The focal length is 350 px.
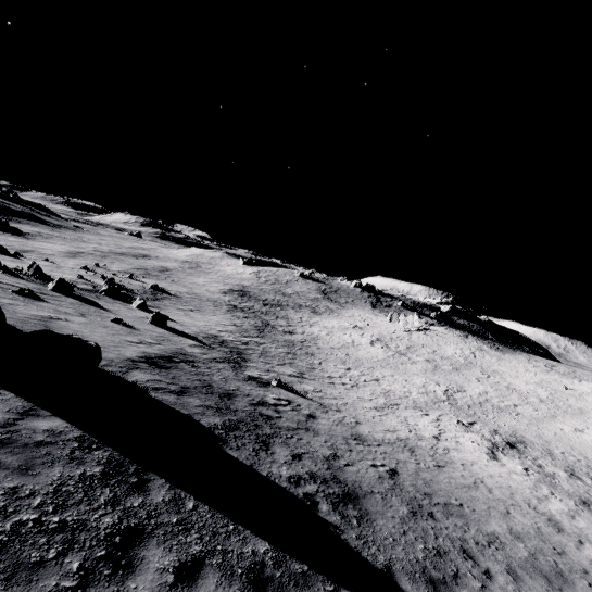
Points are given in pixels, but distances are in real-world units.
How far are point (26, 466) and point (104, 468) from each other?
4.26 ft

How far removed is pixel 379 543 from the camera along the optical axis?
826 centimetres

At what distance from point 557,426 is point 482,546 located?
24.4 meters

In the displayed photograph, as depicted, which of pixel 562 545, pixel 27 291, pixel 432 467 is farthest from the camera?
pixel 27 291

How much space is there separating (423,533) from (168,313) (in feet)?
109

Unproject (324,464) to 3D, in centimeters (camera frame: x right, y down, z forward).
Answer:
(85, 525, 1124)

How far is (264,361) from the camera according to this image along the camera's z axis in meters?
27.9

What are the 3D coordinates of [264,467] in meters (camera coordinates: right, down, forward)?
(-0.87, 4.56, 9.50)

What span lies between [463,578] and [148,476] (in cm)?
726

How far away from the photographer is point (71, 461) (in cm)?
651

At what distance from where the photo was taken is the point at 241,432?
1119cm

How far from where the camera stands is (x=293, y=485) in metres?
9.23

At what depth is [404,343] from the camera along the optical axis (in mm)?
54668

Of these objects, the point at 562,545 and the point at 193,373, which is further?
the point at 193,373

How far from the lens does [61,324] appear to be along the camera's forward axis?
15983 millimetres

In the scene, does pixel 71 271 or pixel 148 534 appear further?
pixel 71 271

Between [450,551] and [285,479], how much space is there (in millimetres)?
4354

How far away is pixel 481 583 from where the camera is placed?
8319 millimetres

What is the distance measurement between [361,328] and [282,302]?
2139cm

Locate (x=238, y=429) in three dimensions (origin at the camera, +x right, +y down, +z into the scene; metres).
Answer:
(-1.88, 4.28, 11.34)

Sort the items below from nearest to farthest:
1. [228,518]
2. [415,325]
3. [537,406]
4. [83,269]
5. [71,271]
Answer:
[228,518], [537,406], [71,271], [83,269], [415,325]

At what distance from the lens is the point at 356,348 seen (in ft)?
159

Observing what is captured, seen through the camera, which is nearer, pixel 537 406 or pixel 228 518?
pixel 228 518
